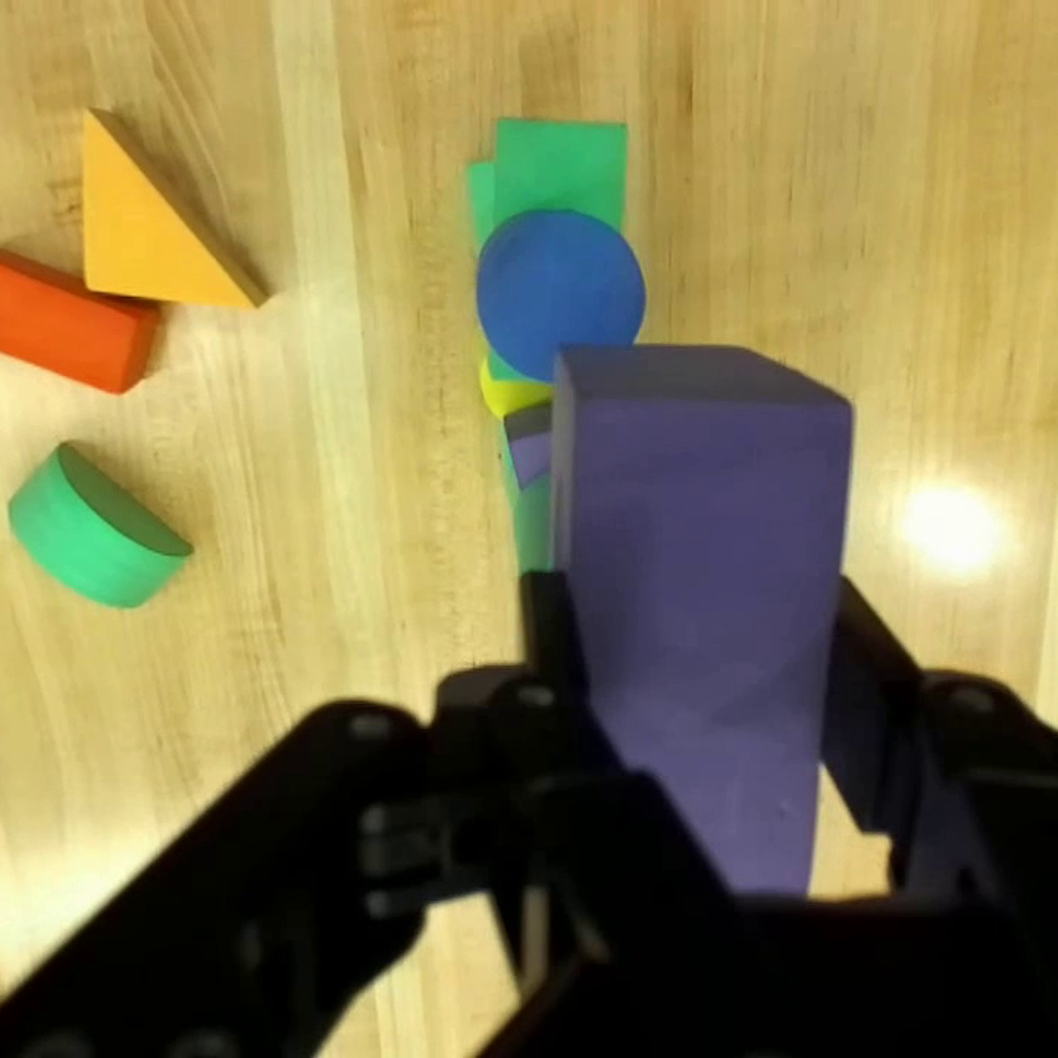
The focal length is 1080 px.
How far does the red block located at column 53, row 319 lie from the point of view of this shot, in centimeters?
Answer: The depth is 45.8 cm.
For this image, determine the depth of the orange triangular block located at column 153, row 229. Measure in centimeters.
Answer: 45.2 cm, roughly.
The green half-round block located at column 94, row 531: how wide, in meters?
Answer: Something like 0.051 m.
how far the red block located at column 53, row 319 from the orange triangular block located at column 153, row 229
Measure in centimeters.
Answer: Estimated: 5.8 cm.
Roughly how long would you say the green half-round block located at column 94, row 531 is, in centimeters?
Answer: 7.7 cm or so.
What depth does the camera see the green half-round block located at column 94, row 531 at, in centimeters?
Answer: Estimated at 48.4 cm.
